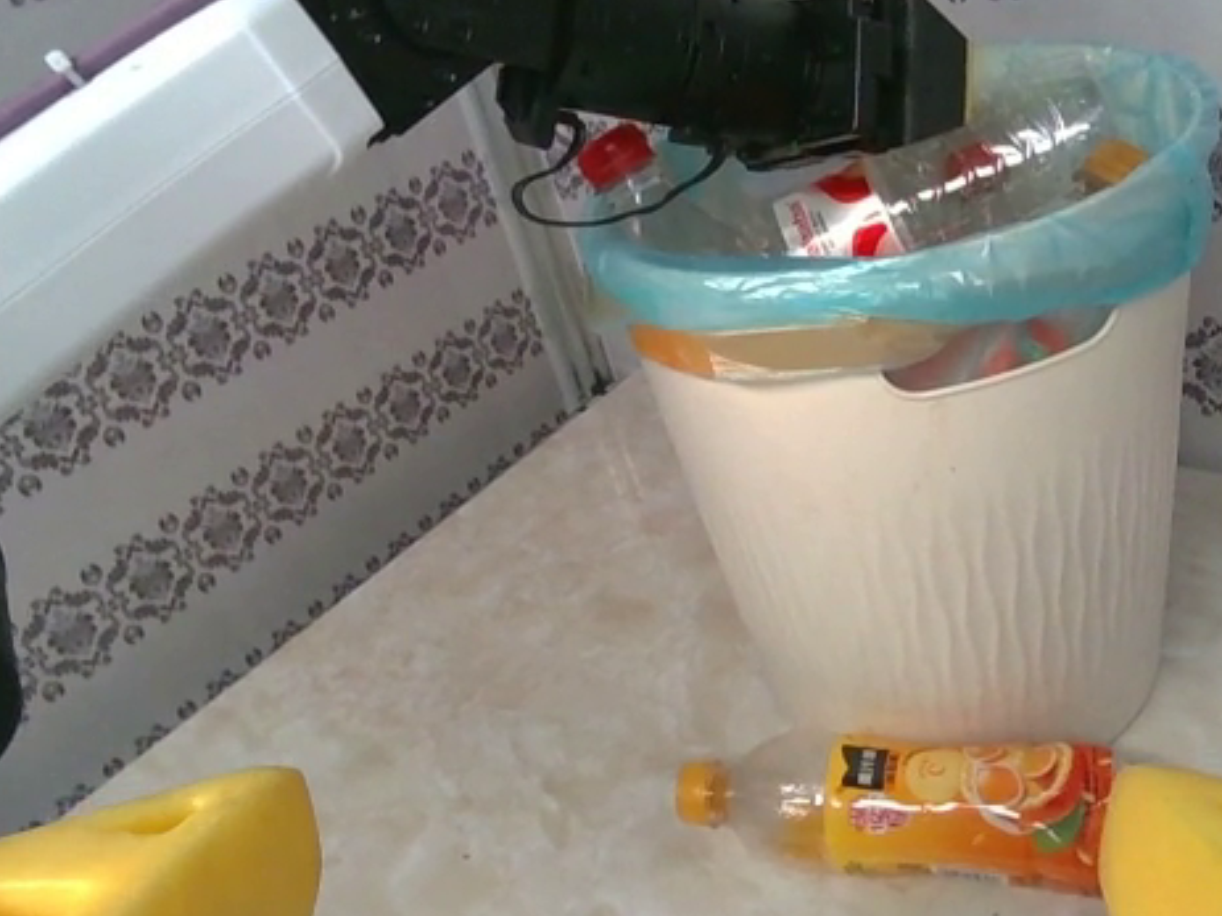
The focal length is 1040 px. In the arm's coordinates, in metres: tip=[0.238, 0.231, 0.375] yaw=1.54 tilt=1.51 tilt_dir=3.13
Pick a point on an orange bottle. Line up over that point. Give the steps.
Orange bottle: at (969, 806)
Where the gripper would land: below the image
Error right in the image ≈ 0.040 m
Error up in the image ≈ 0.241 m
Image right, in the arm's axes = (cos(yaw), sin(yaw)) = (cos(1.54), sin(1.54)) = (0.031, 1.000)
Image up, in the arm's axes = (-sin(yaw), cos(yaw)) = (-1.000, 0.031)
Move = error right × image right + error up × image up = 0.040 × (0.031, 1.000) + 0.241 × (-1.000, 0.031) = (-0.240, 0.047) m
Target = tip + move = (0.238, 0.231) + (-0.240, 0.047) = (-0.002, 0.278) m
Length of the move = √((-0.240)² + 0.047²) = 0.245 m
Lined up before the move (within 0.02 m)? 0.245 ≥ 0.02, so no
